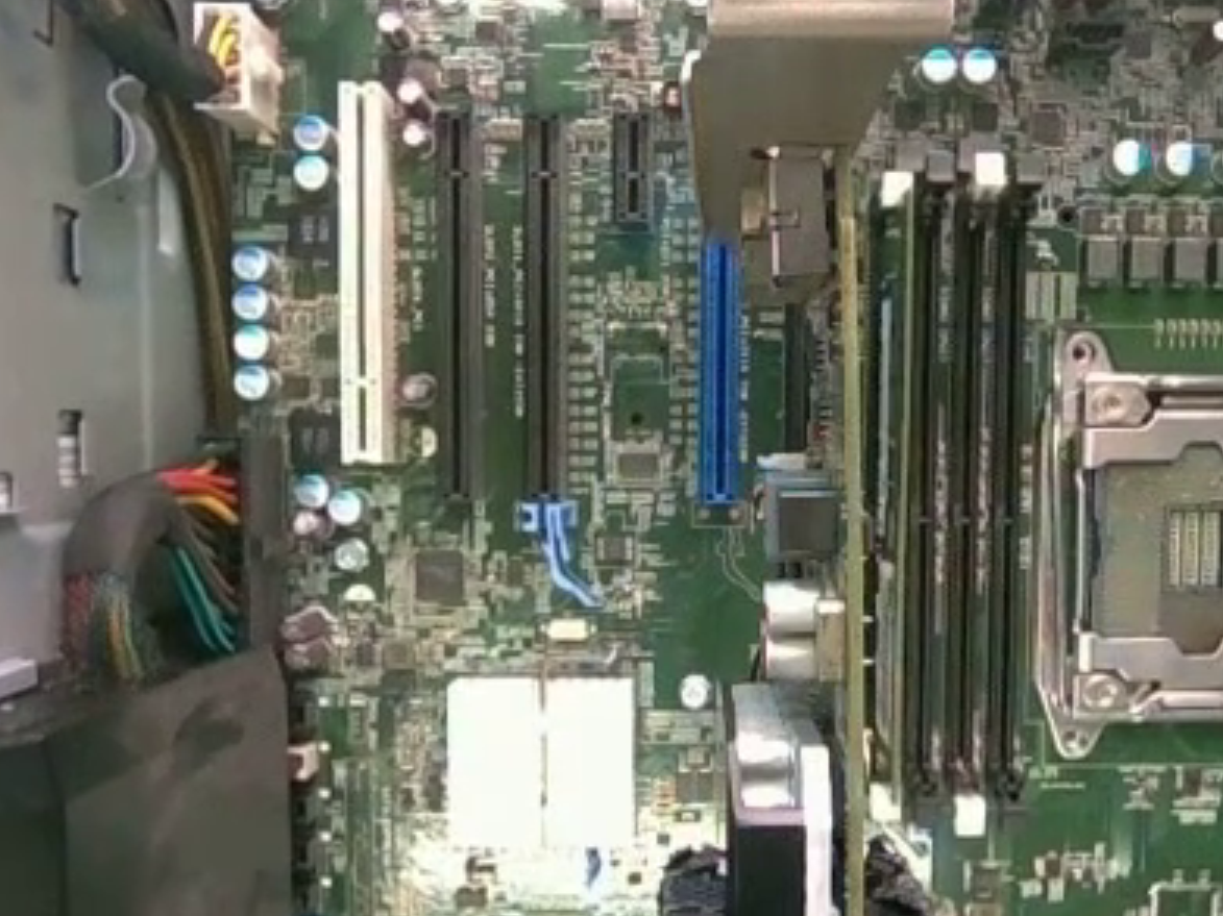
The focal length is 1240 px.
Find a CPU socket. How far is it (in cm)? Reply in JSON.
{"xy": [1193, 489], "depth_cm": 29.7}
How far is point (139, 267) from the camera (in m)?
0.26
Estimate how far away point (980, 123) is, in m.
0.29
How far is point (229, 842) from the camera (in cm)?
24.3
